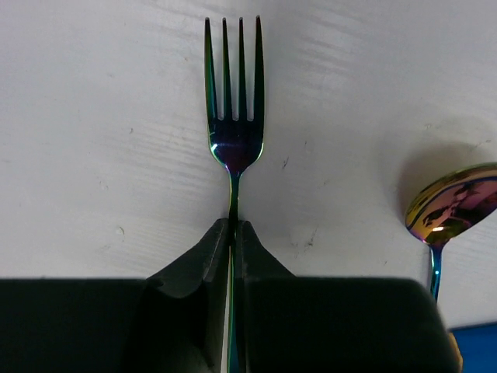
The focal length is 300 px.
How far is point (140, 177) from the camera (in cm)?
13.9
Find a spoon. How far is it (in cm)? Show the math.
Pixel: (460, 200)
Edges: (415, 198), (464, 230)
Span in pixels = √((464 - 415)² + (230 - 198)²) = 59 px
True span ≈ 2.3 cm
Distance from the camera = focal length · true span / span in pixels = 300 · 2.3 / 59 = 11.7 cm
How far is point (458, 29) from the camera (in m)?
0.105
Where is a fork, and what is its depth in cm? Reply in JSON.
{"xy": [235, 139], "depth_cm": 12.3}
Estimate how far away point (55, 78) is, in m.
0.122
